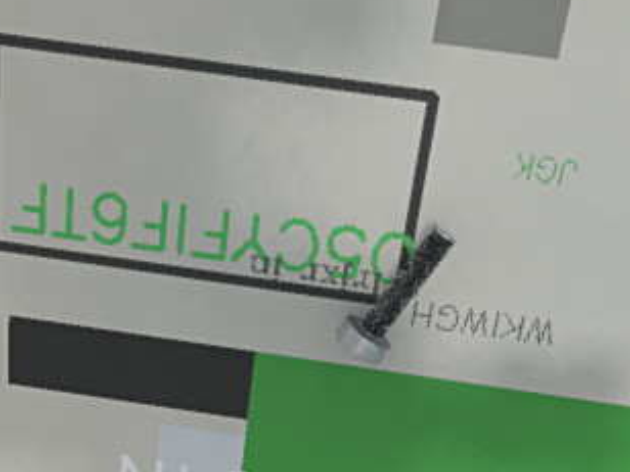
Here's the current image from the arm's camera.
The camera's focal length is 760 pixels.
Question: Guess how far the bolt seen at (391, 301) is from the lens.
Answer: Roughly 21 cm

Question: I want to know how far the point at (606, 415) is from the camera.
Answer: Roughly 22 cm

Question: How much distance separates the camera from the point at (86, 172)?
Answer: Roughly 21 cm

